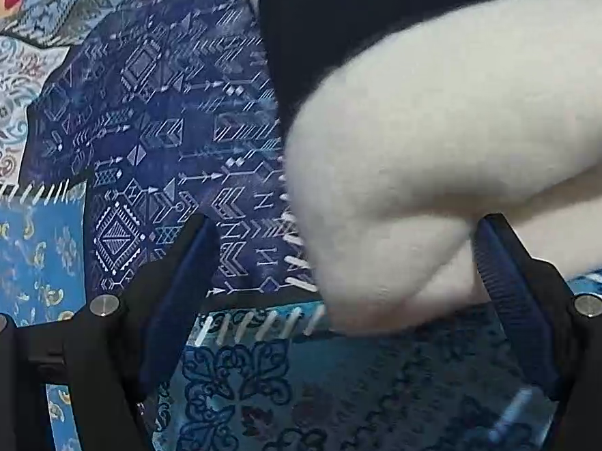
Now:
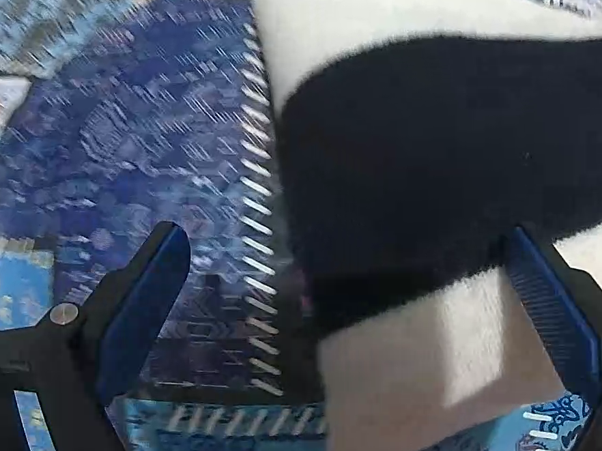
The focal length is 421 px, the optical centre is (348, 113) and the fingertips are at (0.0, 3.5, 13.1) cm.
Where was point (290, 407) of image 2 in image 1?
[324, 303]
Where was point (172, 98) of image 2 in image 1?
[204, 26]
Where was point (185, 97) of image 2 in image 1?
[217, 23]
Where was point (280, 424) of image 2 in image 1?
[315, 321]
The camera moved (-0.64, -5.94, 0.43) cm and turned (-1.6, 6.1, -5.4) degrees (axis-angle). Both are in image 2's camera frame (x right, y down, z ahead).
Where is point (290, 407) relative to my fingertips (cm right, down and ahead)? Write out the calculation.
In image 1: (324, 303)
Lens distortion: too large to triangulate
Estimated depth ≈ 14.7 cm
Right of the camera ≈ -2.5 cm
Down from the camera ≈ 12.6 cm
Offset = (right, down, depth) - fingertips = (-2.5, 12.6, 14.7) - (0.0, 3.5, 13.1) = (-2.5, 9.1, 1.6) cm
Is that point where the fingertips would close? no
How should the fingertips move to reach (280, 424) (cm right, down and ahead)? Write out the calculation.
In image 1: (315, 321)
Lens distortion: too large to triangulate
Estimated depth ≈ 14.1 cm
Right of the camera ≈ -2.9 cm
Down from the camera ≈ 13.3 cm
Offset = (right, down, depth) - fingertips = (-2.9, 13.3, 14.1) - (0.0, 3.5, 13.1) = (-2.9, 9.8, 1.0) cm
Is that point where the fingertips would close? no
